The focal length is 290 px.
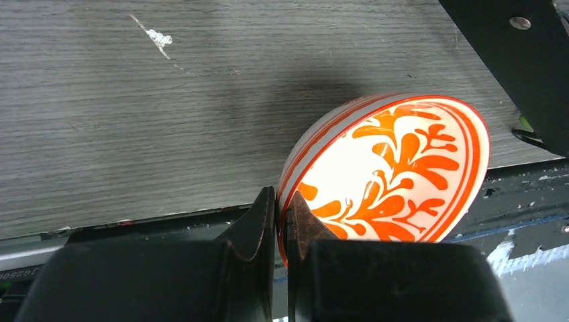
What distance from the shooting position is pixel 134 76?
0.463 feet

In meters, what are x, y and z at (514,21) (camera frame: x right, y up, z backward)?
(0.098, 0.060, -0.122)

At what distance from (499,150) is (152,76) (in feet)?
0.868

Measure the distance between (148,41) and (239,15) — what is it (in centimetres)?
4.5

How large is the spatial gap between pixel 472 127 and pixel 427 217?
0.202 feet

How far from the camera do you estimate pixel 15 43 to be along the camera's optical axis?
0.123m

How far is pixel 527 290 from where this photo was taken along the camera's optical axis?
0.353m

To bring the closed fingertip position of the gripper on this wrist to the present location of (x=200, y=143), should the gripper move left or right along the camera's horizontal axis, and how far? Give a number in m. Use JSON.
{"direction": "left", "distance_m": 0.045}

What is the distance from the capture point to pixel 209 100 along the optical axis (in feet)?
0.512

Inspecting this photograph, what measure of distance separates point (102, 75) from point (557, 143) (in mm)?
276

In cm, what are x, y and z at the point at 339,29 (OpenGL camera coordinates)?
(3.1, 7.4, -16.0)

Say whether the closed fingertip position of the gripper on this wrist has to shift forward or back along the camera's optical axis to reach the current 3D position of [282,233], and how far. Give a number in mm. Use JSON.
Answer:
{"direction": "back", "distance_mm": 61}

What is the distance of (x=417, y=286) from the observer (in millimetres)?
31

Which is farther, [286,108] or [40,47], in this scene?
[286,108]

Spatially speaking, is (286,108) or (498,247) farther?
(498,247)

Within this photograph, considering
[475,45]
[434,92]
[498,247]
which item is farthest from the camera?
[498,247]

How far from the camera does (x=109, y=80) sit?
0.455 ft

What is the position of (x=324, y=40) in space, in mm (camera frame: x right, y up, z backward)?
(22, 68, -160)

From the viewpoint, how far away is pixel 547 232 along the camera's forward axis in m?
0.307

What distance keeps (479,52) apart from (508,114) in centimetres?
10.2

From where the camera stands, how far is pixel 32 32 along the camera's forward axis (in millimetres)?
123

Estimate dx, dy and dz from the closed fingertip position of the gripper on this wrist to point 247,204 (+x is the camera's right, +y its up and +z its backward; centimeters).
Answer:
(-2.2, -1.0, -4.1)

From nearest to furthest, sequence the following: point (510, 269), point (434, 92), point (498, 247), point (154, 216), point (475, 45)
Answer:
point (475, 45) < point (154, 216) < point (434, 92) < point (498, 247) < point (510, 269)

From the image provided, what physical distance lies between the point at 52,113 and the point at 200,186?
0.081 metres

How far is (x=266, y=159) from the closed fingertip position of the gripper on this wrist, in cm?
3.8

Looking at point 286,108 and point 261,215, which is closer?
point 261,215

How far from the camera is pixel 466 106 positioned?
4.88 inches
